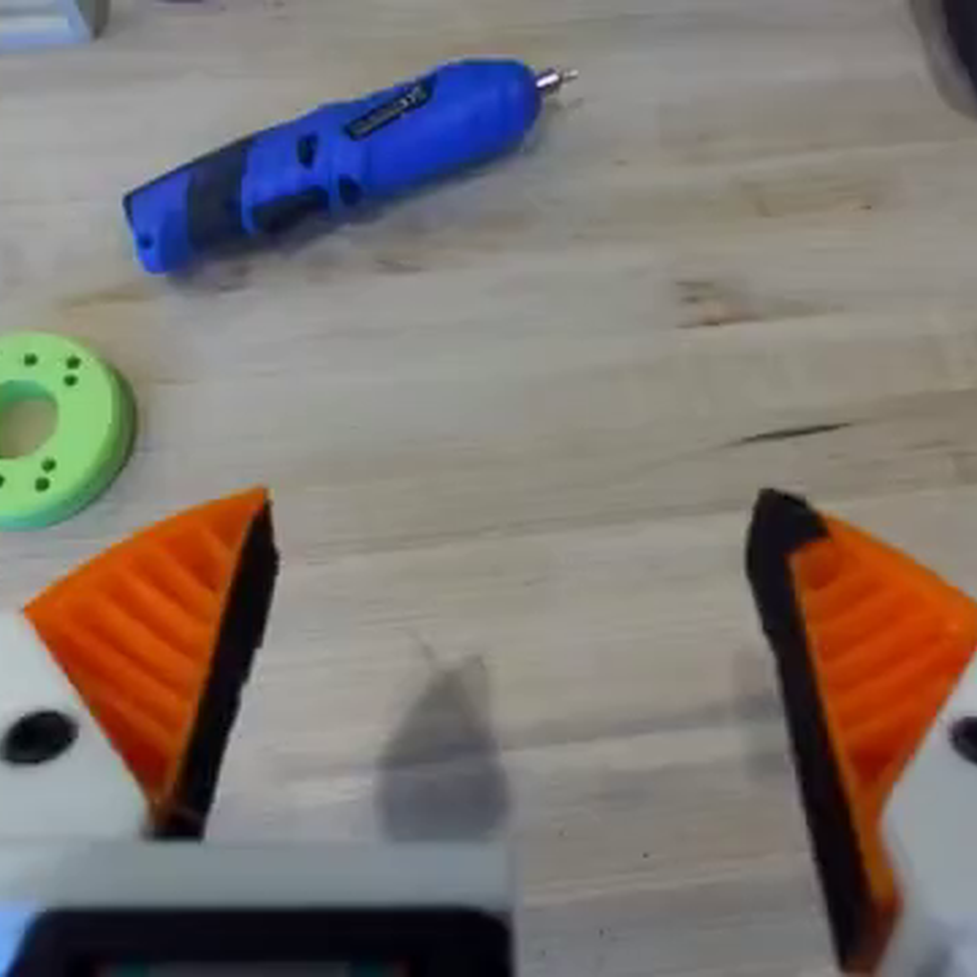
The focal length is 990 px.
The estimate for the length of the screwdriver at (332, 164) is 22 centimeters.
